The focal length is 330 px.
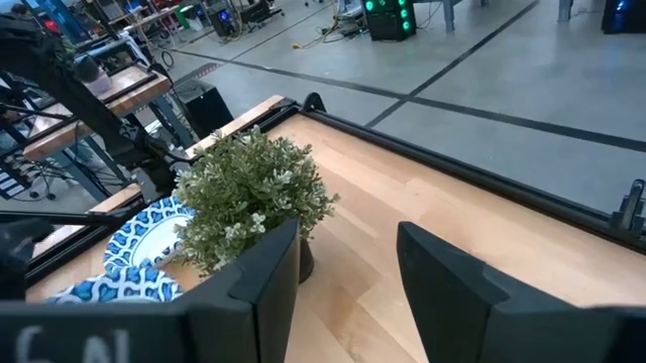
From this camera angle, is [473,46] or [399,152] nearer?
[399,152]

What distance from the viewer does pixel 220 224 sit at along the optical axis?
0.338 metres

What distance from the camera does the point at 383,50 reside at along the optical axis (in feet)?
10.302

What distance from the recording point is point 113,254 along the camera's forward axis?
0.594 meters

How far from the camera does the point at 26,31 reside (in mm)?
501

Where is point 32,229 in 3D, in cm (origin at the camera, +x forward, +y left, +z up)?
(34.6, 30.9, -5.3)

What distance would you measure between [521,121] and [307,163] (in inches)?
70.34

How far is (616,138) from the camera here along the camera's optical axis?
1472 mm

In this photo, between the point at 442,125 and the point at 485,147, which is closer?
the point at 485,147

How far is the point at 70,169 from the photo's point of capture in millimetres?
1697

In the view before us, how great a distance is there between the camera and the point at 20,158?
1.633 meters

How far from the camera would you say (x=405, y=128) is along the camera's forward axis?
2.058 metres

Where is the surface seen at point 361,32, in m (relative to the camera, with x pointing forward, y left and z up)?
(3.717, -0.452, 1.677)

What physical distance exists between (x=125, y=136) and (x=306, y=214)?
1.652 feet

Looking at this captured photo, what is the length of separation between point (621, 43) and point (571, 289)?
2.482 meters

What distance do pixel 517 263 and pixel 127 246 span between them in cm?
64.7

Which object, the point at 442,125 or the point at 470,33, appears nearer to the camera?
the point at 442,125
